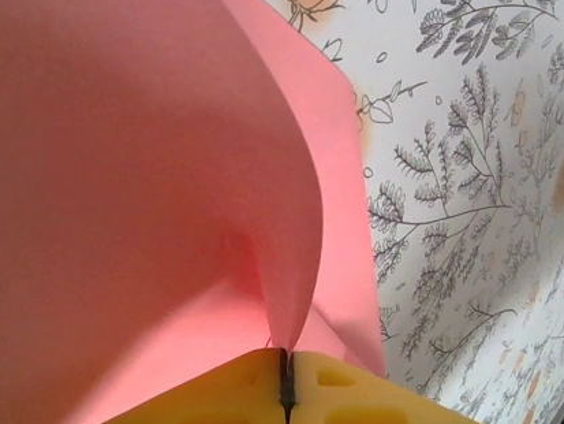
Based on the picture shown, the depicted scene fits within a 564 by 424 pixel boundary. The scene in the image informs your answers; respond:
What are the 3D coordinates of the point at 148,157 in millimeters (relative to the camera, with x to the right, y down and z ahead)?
(-21, -9, 83)

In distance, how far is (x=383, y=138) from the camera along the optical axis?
14.2 centimetres

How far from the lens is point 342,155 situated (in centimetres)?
12.8

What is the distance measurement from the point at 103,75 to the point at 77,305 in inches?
1.39

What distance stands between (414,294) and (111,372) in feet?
0.39

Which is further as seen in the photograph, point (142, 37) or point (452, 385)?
point (452, 385)

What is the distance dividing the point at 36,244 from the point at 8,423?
29mm

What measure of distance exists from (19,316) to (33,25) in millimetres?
40

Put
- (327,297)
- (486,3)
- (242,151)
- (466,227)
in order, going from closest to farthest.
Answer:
1. (242,151)
2. (327,297)
3. (486,3)
4. (466,227)

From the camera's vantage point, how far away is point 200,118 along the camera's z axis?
0.09 m

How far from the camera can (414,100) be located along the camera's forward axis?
149mm

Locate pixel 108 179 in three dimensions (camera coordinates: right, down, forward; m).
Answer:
(-0.026, -0.005, 0.080)

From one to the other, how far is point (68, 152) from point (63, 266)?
0.68 inches

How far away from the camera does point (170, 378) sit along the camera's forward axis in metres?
0.10

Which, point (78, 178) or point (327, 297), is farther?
point (327, 297)

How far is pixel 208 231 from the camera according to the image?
0.316 feet

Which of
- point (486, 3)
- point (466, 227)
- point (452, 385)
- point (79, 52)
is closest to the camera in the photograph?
point (79, 52)

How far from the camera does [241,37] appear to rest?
0.282ft

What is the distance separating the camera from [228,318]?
0.11 m

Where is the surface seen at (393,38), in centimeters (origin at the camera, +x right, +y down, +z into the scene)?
(2.8, -4.4, 13.3)

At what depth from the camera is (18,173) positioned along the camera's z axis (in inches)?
2.75

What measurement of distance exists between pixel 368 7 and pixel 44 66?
79 mm

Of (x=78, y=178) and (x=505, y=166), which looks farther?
(x=505, y=166)
